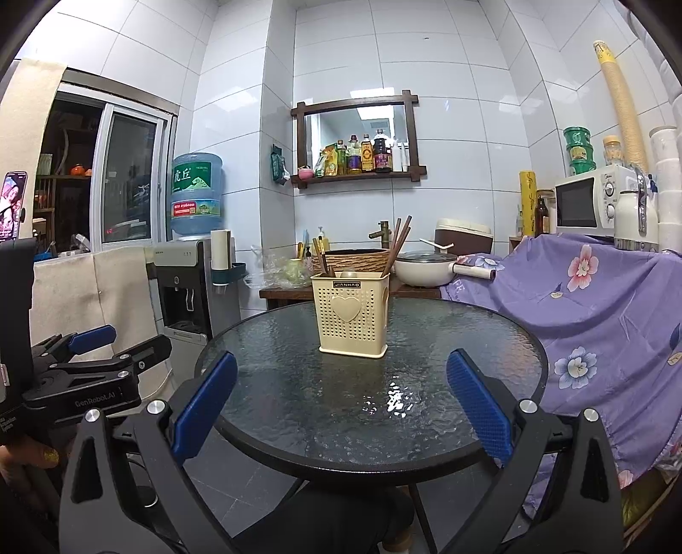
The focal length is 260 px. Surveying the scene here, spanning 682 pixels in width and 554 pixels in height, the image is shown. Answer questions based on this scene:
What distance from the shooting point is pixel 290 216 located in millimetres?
1523

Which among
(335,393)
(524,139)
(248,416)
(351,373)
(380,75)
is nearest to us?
(248,416)

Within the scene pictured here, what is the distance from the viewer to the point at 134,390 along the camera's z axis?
97 millimetres

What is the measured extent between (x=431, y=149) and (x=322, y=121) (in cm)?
69.2

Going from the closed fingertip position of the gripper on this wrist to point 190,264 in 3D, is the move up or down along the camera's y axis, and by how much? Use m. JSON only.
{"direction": "up", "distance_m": 0.080}

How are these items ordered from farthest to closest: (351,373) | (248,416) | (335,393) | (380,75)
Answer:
(380,75)
(351,373)
(335,393)
(248,416)

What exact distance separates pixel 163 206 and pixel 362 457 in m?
1.427

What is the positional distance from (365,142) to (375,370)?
127.6 cm

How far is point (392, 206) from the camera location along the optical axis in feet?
4.708

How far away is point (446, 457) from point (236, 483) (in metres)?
1.008

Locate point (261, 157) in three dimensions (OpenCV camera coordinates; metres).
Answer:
(-0.388, -0.574, 1.153)

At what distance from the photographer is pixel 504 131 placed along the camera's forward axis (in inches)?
46.68

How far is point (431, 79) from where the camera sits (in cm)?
122.8

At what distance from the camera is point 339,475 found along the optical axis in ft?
0.704

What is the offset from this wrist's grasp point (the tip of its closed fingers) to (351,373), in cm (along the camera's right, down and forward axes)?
(1.7, 13.4, 30.2)

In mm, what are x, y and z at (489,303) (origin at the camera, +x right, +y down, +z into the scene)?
(556, 107, 866)

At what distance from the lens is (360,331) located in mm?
488

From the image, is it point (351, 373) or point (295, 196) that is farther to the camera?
point (295, 196)

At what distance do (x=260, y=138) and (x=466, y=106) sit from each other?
3.985ft

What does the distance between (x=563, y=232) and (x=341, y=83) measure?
4.992 ft

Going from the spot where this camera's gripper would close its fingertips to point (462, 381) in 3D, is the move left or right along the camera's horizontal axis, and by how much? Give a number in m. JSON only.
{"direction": "right", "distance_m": 0.052}

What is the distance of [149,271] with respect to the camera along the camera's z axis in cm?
103.2

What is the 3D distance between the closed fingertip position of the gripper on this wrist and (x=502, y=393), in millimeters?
80

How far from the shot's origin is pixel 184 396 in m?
0.076

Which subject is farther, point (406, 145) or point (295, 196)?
point (295, 196)

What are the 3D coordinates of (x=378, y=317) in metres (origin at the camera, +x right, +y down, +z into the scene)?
(0.069, 0.076, 0.469)

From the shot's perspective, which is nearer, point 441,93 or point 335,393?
point 335,393
